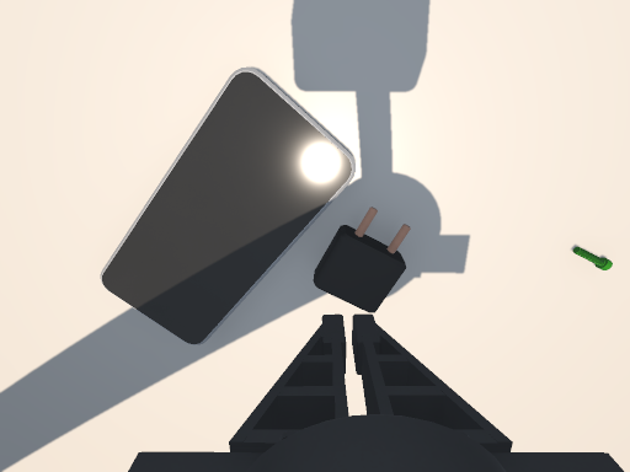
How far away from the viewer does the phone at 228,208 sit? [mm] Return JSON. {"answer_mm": 162}
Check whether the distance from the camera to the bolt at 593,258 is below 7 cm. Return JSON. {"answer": false}
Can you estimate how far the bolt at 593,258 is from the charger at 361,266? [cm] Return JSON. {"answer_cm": 12.2}
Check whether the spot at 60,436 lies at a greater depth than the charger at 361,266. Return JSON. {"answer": true}
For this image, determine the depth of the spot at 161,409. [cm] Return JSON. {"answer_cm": 22.7}
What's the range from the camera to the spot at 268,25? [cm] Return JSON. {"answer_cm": 13.9}
